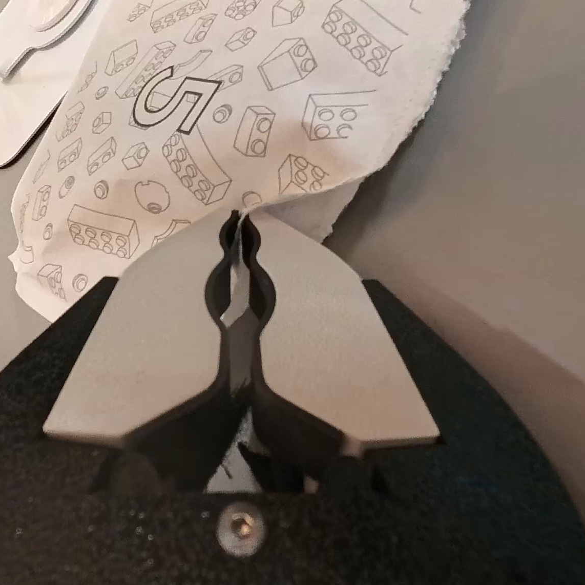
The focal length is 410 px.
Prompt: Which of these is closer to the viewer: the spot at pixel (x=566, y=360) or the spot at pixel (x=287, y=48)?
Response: The spot at pixel (x=566, y=360).

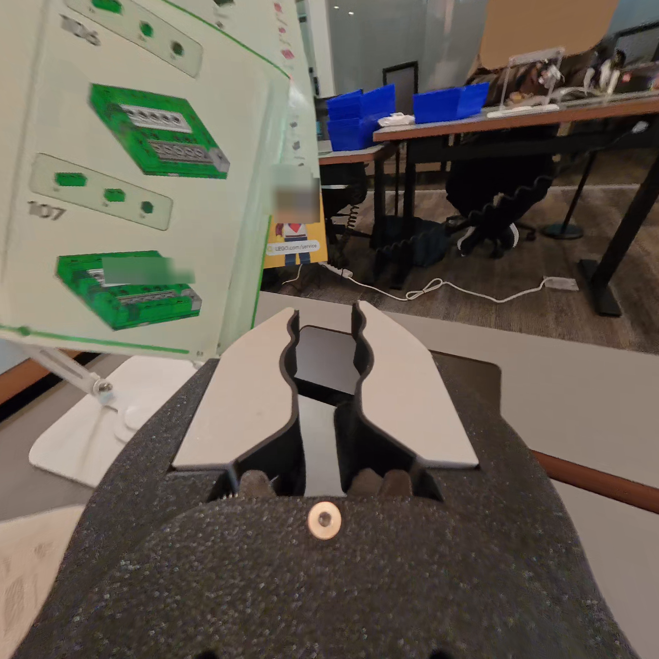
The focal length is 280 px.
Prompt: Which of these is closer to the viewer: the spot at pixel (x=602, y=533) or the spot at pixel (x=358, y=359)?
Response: The spot at pixel (x=358, y=359).

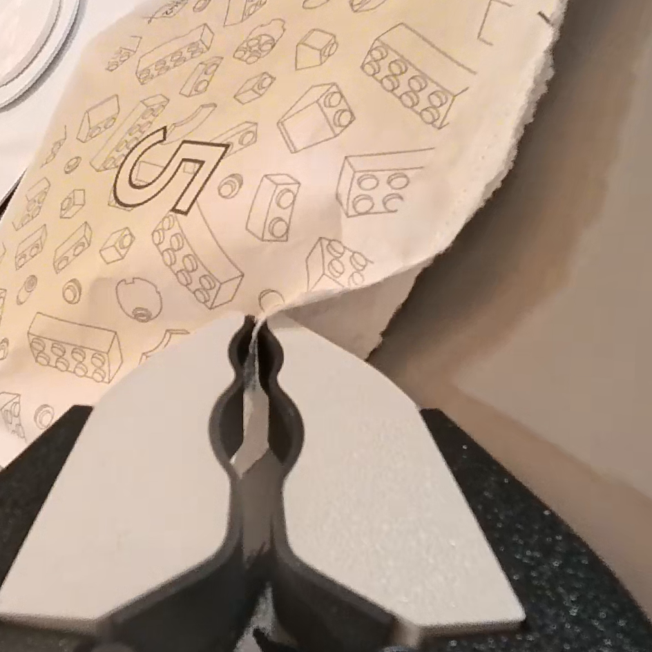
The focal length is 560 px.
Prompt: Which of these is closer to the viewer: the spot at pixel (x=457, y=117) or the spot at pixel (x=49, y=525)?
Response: The spot at pixel (x=49, y=525).

